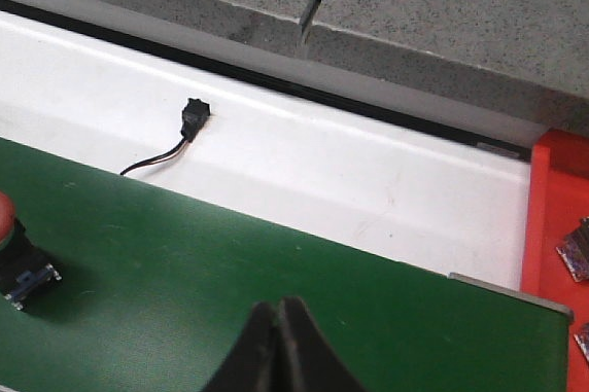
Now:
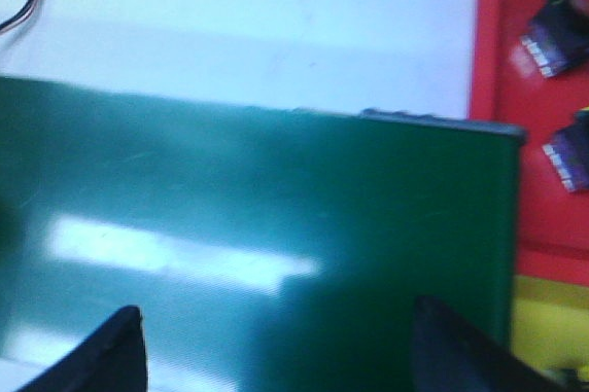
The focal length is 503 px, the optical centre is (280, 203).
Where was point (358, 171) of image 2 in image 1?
[446, 317]
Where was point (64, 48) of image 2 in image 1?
[197, 184]
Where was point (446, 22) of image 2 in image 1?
[497, 225]
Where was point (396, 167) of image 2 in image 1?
[476, 320]
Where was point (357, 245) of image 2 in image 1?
[443, 377]
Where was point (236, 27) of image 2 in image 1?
[334, 195]
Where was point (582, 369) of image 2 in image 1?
out of view
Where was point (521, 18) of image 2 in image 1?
[554, 234]
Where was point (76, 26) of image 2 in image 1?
[210, 170]
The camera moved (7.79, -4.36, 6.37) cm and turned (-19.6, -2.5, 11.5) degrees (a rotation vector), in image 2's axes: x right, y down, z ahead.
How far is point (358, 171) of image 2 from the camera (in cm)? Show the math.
Match in image 1: (446, 317)
Lens distortion: small
With the camera's turn undone = (446, 317) rotated by (19.6, 2.5, -11.5) degrees = (472, 106)
Disparity in x = 472 - 358 = 114 px
Pixels from centre = 472 - 280 = 192 px
Depth = (focal length · move right - pixels from centre · move ahead) / disparity = (503 · 7.79 - 192 · 6.37) / 114 = (3918.37 - 1223.04) / 114 = 2695.33 / 114 = 23.6 cm
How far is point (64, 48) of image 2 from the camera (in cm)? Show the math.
Match in image 1: (197, 184)
Lens distortion: small
With the camera's turn undone = (197, 184) rotated by (19.6, 2.5, -11.5) degrees = (194, 21)
Disparity in x = 194 - 64 = 130 px
Pixels from centre = 194 - 280 = -86 px
Depth = (focal length · move right - pixels from centre · move ahead) / disparity = (503 · 7.79 - (-86) · 6.37) / 130 = (3918.37 - (-547.82)) / 130 = 4466.19 / 130 = 34.4 cm
